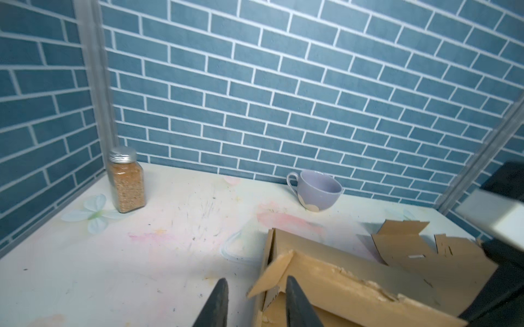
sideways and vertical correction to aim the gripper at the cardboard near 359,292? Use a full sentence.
Lining the jaws up with the cardboard near 359,292 requires a translation of 8.8cm to the right and 5.9cm down.
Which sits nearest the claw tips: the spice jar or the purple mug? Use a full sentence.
In the comparison of the spice jar and the purple mug, the gripper's nearest is the spice jar.
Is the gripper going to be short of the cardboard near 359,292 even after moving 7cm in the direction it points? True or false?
false
